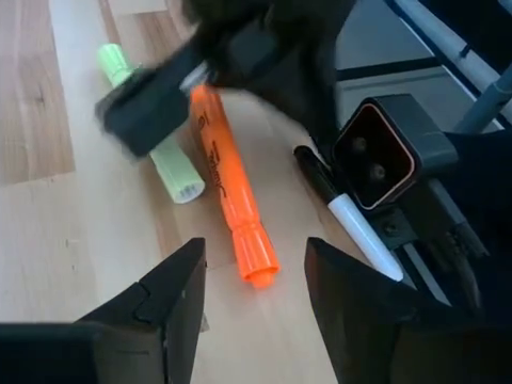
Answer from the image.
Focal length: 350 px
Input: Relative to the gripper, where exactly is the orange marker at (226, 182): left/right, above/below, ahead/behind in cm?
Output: The fingertips need to go 1.0 cm to the left, 0.1 cm up and 7.3 cm forward.
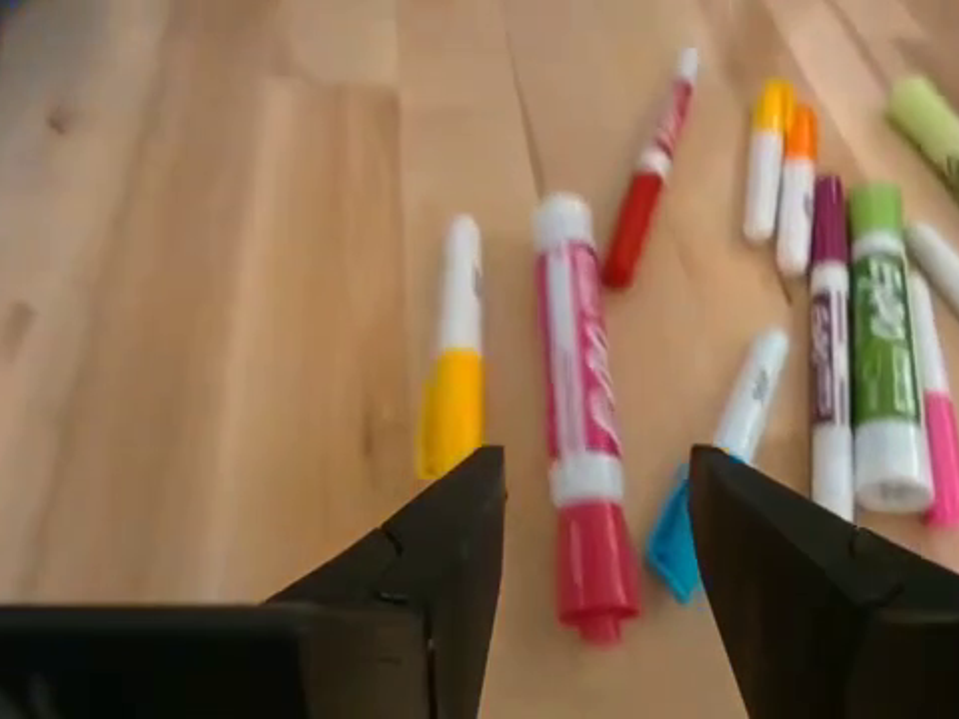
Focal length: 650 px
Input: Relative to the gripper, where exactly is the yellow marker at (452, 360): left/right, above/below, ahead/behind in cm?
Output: The fingertips need to go 3.2 cm to the left, 0.2 cm up and 5.4 cm forward.
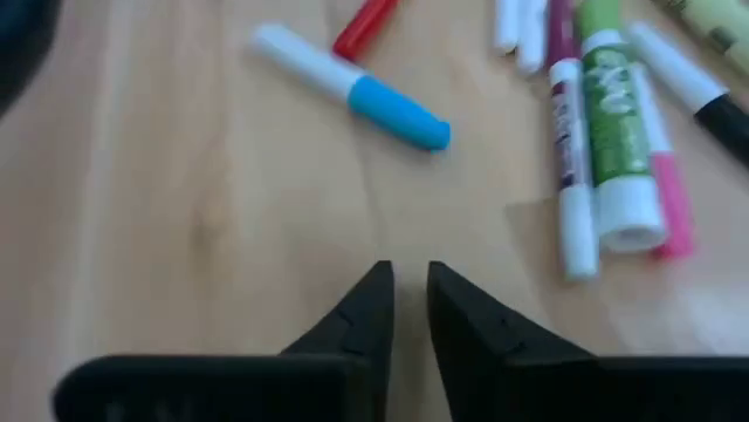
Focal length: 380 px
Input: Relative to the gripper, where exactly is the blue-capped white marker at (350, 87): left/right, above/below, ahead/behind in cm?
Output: The fingertips need to go 2.0 cm to the left, 5.2 cm up and 4.4 cm forward.
